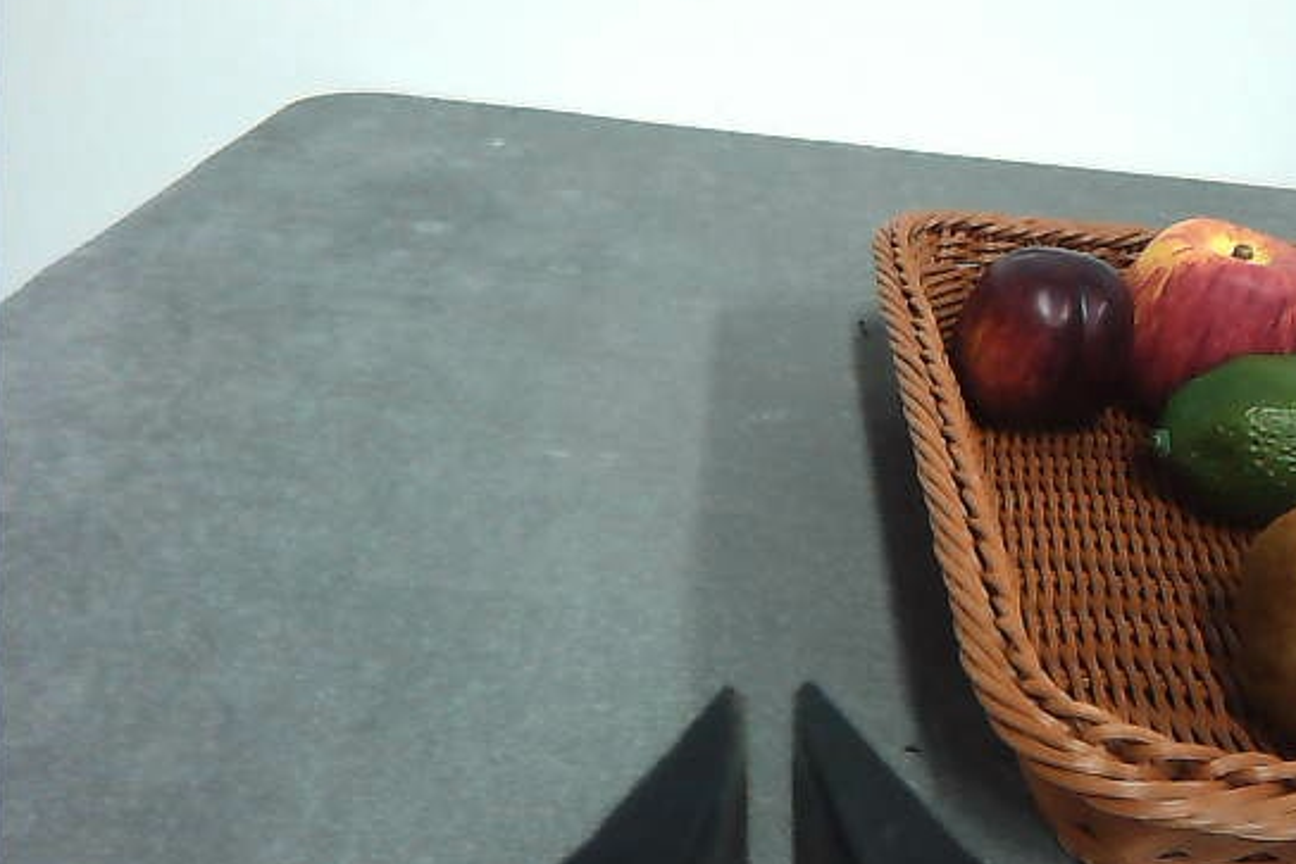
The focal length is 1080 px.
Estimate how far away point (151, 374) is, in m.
0.388
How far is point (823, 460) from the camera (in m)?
0.385
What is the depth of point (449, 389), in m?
0.401
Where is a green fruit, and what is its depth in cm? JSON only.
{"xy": [1290, 429], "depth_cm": 33.1}
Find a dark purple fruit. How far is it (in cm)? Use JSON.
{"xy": [1044, 329], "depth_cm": 36.9}
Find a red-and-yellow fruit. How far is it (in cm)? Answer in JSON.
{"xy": [1228, 298], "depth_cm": 37.1}
